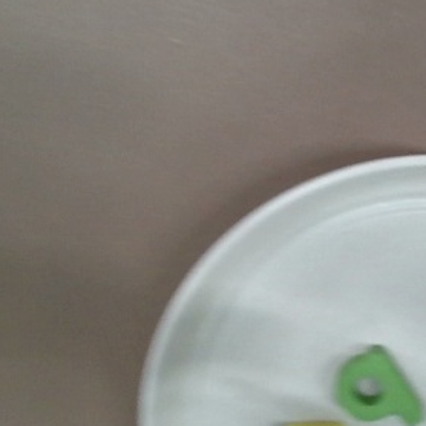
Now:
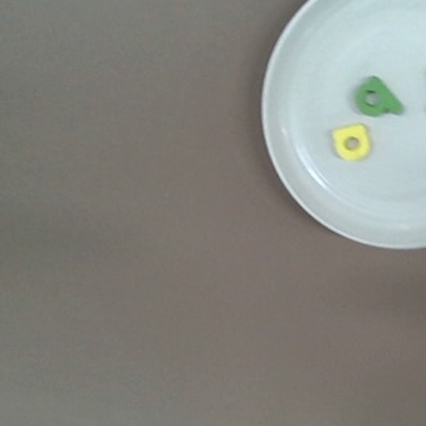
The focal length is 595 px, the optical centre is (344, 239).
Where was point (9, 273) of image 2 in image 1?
out of view
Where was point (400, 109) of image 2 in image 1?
[419, 414]
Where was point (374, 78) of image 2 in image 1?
[378, 350]
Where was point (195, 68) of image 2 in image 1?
[41, 273]
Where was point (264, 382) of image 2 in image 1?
out of view
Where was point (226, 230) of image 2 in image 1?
out of view
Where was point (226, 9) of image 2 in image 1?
[114, 179]
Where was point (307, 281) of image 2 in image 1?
out of view
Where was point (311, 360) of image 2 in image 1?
out of view
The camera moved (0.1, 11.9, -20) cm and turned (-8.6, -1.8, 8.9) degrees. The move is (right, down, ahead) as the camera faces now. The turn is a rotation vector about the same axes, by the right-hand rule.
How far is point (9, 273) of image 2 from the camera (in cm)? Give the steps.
In image 1: out of view, so can't triangulate
Depth ≈ 48.1 cm
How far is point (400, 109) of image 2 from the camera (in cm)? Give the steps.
In image 1: (419, 414)
Lens distortion: small
Corrected for the turn = (419, 414) rotated by (8.6, 1.8, -8.9) degrees = (454, 307)
Shift in y = 307 - 109 = 198 px
Pixels from centre = 307 - 239 = 68 px
Depth = (focal length * move down - pixels from centre * move ahead) / shift = (595 * 11.9 - 68 * (-20)) / 198 = (7080.5 - (-1360)) / 198 = 8440.5 / 198 = 42.6 cm
